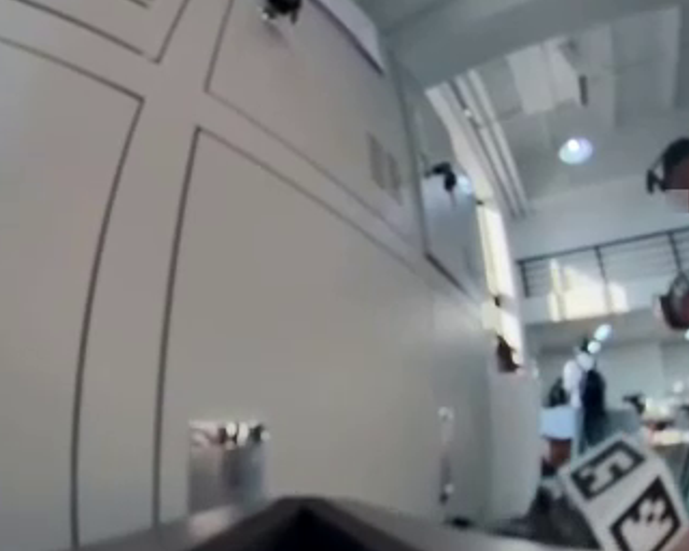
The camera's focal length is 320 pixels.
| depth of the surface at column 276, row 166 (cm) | 20 |
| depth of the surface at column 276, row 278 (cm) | 18 |
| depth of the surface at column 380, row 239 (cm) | 30 |
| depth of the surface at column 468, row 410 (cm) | 43 |
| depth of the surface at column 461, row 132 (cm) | 482 |
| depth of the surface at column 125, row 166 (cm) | 12 |
